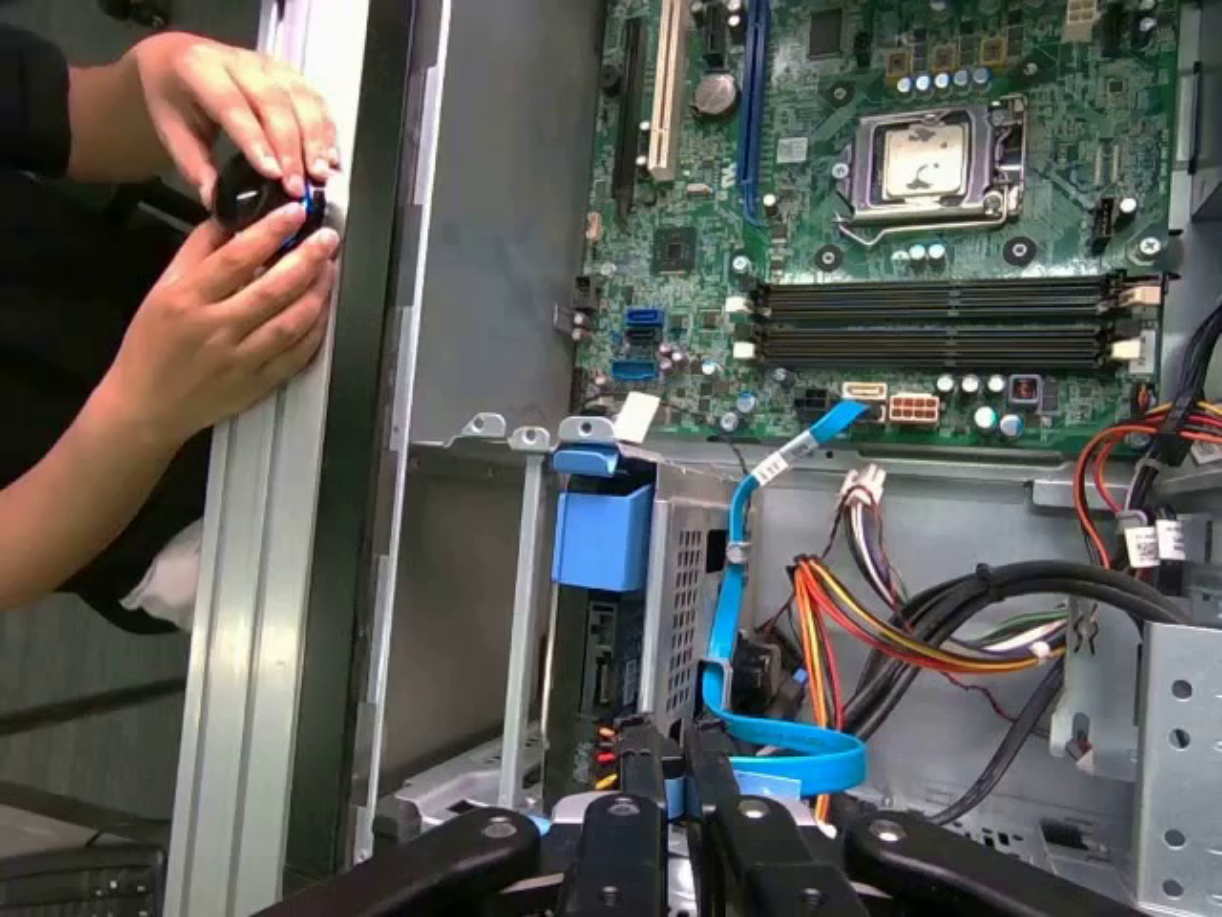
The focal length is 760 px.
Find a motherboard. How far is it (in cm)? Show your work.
Location: (892, 205)
Endpoints: (591, 204), (1165, 229)
Size in pixels = √((1165 - 591)² + (229 - 204)²) = 575 px
Actual size ≈ 24.6 cm
Depth = focal length · actual size / size in pixels = 760 · 24.6 / 575 = 32.5 cm
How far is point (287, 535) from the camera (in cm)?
47.1
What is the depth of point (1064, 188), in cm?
30.1
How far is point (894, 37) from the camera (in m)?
0.33
